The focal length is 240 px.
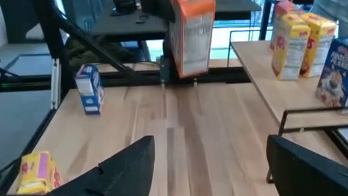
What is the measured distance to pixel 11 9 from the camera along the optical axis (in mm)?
3210

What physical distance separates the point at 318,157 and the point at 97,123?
63.6cm

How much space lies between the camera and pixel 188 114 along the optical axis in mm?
674

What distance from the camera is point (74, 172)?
52.2 centimetres

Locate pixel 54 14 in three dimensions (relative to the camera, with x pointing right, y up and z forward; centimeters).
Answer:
(-32.7, 22.9, 68.0)

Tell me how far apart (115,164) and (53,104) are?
29.00 inches

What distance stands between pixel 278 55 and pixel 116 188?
537mm

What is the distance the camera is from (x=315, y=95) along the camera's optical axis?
0.467 meters

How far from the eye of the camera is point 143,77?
81.3 cm

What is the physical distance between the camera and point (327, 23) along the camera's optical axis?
0.466 m

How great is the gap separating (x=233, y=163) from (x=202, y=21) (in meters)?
0.344

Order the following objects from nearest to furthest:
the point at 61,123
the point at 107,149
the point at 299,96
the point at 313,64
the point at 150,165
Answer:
the point at 150,165
the point at 299,96
the point at 313,64
the point at 107,149
the point at 61,123

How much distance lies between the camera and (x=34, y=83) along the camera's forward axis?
2.694 ft

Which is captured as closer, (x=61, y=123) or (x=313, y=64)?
(x=313, y=64)

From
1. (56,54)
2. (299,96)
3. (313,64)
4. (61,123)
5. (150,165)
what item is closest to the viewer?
(150,165)

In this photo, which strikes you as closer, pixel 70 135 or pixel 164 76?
pixel 70 135

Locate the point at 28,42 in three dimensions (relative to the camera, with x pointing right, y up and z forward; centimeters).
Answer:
(-200.8, 76.9, 345.0)

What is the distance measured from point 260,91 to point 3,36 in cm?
383.4

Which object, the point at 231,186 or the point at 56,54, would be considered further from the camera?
the point at 56,54

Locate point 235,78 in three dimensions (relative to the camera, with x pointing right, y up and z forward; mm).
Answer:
(212, 68, 809)

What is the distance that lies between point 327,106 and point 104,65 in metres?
0.740

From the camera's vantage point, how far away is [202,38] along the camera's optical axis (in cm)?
30.9

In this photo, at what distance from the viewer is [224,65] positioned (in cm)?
87.7
